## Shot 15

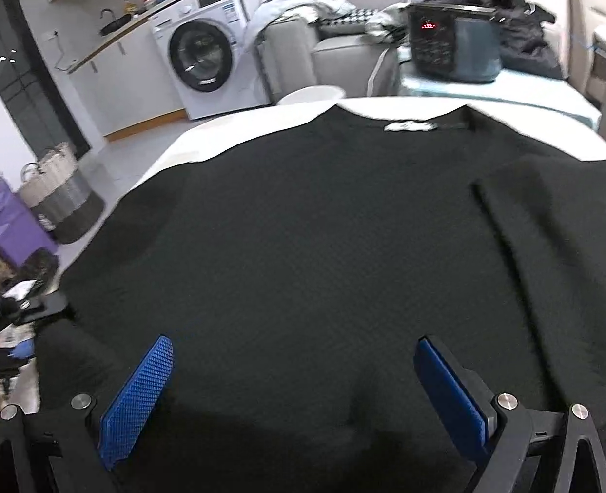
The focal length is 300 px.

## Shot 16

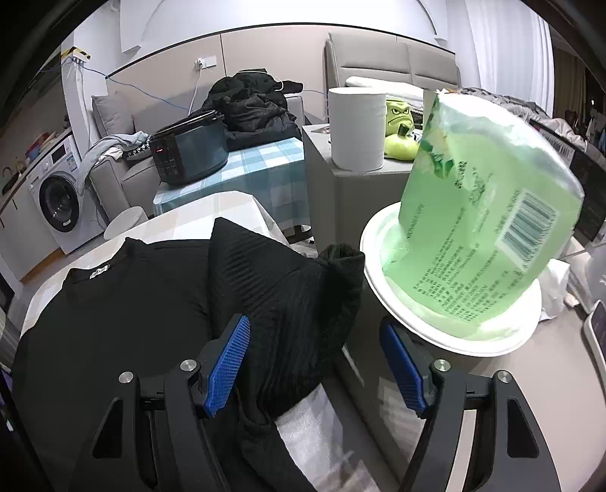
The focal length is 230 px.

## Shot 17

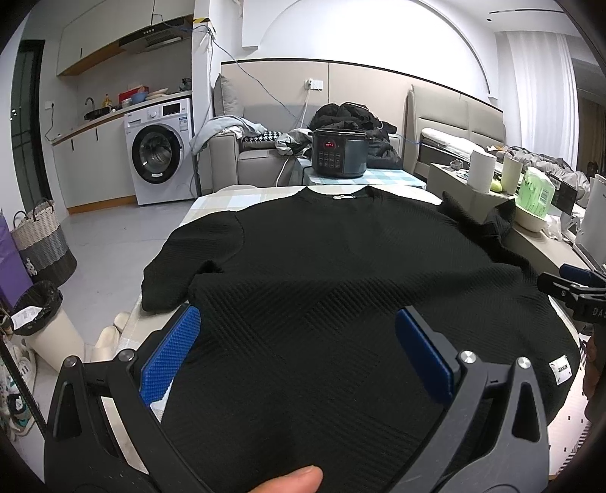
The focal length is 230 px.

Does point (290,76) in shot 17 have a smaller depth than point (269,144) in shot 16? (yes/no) No.
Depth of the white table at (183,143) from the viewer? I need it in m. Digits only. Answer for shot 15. 0.488
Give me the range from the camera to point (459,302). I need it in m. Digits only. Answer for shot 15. 0.180
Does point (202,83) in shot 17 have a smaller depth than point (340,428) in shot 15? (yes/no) No.
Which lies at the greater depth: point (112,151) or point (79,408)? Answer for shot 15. point (112,151)
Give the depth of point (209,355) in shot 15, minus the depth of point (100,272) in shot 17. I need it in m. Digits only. -1.083
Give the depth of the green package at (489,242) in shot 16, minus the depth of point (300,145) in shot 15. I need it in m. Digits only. -0.250
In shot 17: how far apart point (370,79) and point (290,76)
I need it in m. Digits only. 1.046
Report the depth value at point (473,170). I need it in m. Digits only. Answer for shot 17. 0.708
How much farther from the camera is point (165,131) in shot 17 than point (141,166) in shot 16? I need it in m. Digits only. 0.498
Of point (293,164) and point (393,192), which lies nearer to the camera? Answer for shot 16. point (393,192)
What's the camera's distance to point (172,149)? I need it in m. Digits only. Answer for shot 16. 0.662
